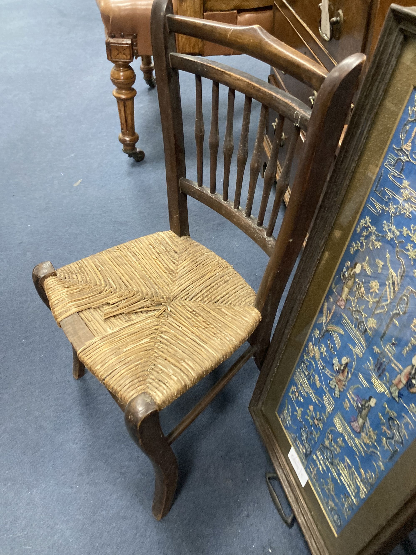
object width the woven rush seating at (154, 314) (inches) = 14.1
